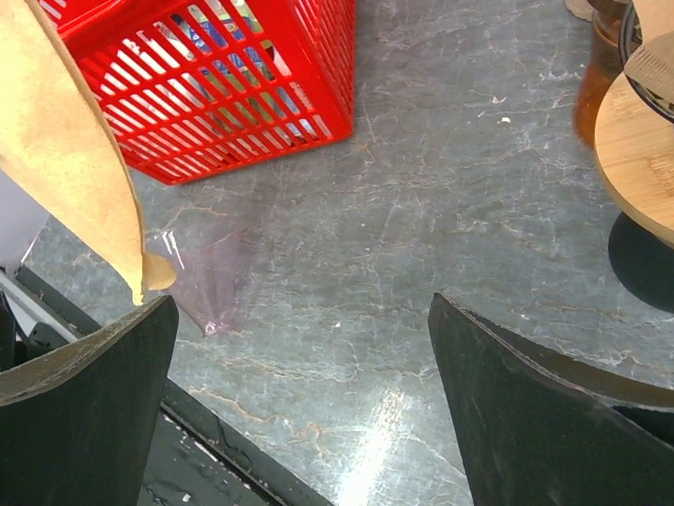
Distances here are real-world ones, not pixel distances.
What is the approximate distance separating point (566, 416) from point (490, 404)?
31 mm

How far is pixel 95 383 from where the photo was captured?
0.089 meters

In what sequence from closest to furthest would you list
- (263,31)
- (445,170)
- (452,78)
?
(263,31) < (445,170) < (452,78)

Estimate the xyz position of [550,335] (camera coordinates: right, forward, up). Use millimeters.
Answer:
(150, 328, -58)

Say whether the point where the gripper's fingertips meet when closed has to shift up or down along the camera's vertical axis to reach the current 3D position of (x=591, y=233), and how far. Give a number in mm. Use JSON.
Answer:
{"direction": "up", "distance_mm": 32}

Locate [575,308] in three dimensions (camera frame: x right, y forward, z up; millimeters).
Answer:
(167, 329, -39)

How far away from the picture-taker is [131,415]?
10.7 centimetres

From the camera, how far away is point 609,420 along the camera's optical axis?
6.4 centimetres

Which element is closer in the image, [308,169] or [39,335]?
[308,169]

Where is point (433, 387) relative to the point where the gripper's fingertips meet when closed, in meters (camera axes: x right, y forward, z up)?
(0.084, 0.198, -0.083)

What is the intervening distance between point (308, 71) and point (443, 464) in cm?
31.8

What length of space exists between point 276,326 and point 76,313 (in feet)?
1.005

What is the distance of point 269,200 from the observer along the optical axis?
490mm

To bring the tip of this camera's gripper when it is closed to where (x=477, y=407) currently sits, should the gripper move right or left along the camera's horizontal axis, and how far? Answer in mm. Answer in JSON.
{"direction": "right", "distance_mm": 46}

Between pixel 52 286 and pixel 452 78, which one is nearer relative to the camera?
pixel 452 78

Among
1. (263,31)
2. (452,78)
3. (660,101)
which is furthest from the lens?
(452,78)

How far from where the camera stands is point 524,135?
39.6 cm

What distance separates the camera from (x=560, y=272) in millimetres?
342

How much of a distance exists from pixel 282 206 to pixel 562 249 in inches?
10.44

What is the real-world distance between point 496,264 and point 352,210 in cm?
14.3

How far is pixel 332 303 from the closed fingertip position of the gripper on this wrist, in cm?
26.2

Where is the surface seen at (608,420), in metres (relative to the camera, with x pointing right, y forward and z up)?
(0.037, 0.065, -0.023)

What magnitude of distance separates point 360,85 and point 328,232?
0.177 meters

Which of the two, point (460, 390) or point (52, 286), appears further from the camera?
point (52, 286)

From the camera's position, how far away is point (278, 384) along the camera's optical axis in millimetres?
401

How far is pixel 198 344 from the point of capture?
1.492 feet

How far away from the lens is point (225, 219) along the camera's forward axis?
507 mm
